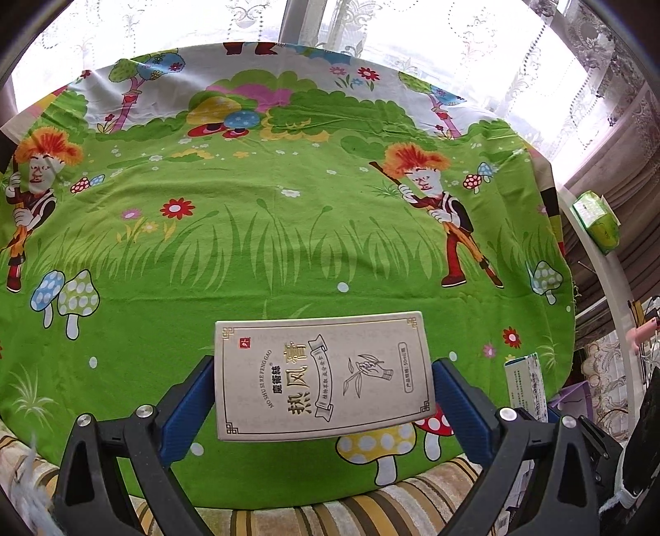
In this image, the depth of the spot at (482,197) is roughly 32 cm.
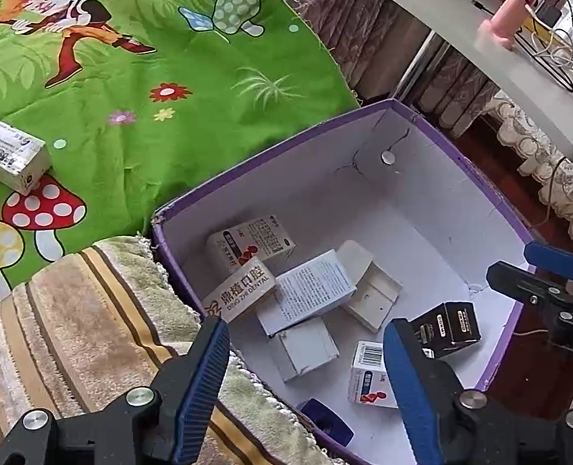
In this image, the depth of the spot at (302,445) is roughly 14 cm.
